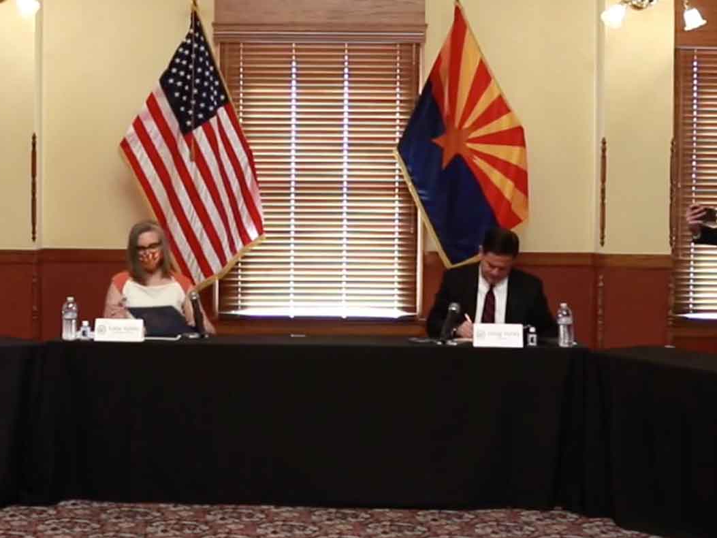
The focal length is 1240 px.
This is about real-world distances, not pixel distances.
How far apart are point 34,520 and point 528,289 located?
2.45 m

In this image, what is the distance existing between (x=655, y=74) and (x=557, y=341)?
2.48m

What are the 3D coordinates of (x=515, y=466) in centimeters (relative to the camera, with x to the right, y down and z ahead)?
(67, 85, 538)

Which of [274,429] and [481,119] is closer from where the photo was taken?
[274,429]

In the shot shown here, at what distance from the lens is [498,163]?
725 cm

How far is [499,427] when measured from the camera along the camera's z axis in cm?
534

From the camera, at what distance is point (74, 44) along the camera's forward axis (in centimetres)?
738

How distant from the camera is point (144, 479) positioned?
5.34 meters

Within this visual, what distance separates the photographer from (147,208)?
7471 millimetres

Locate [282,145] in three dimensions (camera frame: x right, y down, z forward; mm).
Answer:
(-460, -751, 7544)

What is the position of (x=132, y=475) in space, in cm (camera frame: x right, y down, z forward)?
(-98, 89, 534)

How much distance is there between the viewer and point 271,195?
7.56 metres

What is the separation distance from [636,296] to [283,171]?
2.23 meters

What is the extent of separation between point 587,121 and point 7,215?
3.49m

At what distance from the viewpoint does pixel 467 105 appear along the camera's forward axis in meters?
7.24

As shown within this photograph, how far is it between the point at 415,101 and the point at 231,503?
309 cm

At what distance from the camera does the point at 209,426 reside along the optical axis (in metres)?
5.30

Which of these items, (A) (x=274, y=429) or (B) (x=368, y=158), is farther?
(B) (x=368, y=158)

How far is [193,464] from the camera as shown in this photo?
5319 mm

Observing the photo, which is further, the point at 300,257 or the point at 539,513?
the point at 300,257

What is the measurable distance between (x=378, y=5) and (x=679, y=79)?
6.17ft
